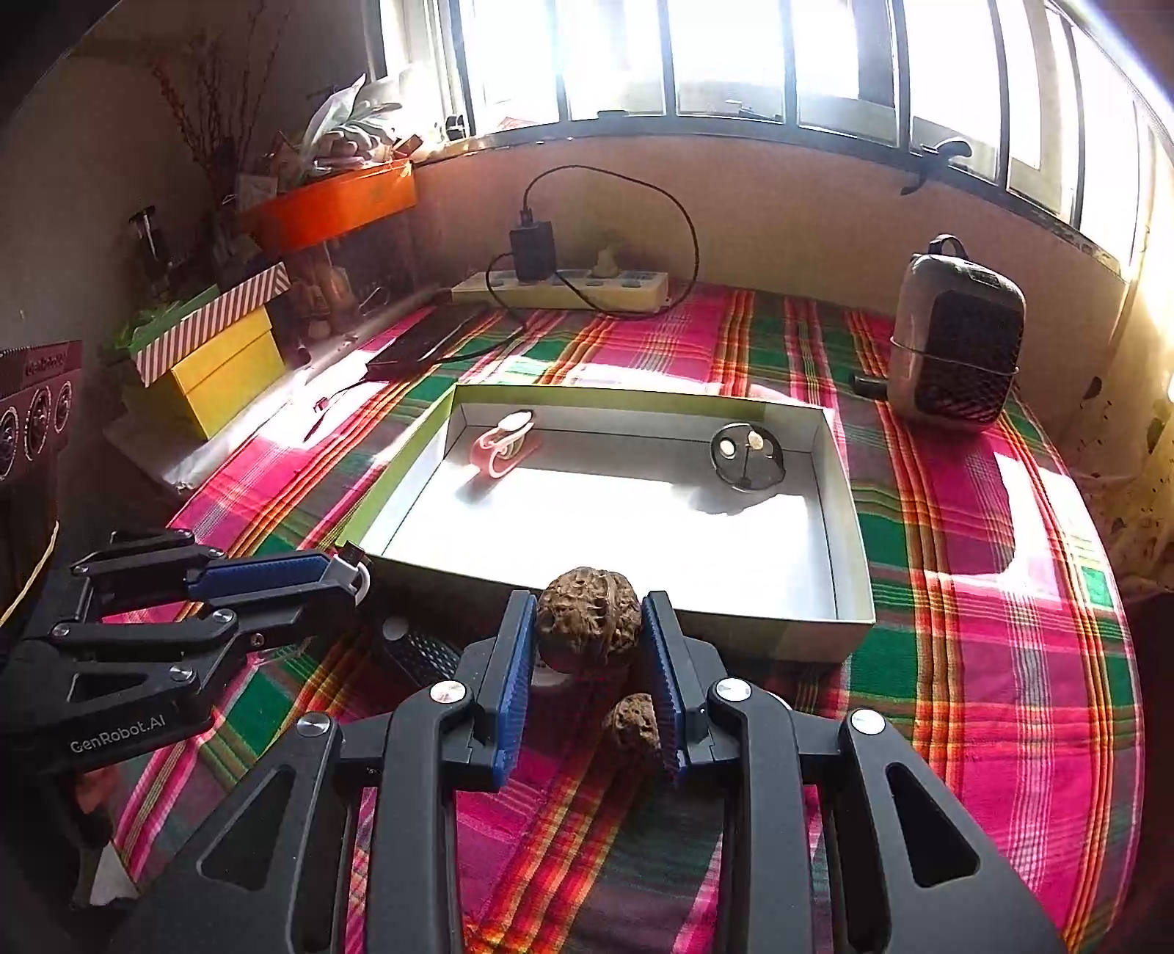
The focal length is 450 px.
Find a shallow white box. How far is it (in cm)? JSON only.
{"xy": [764, 574], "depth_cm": 20.6}
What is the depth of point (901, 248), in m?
0.374
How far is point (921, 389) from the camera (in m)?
0.255
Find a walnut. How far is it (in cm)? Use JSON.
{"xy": [588, 614], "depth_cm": 10.6}
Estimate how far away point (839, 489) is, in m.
0.206
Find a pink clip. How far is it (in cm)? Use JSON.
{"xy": [499, 448], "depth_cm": 26.2}
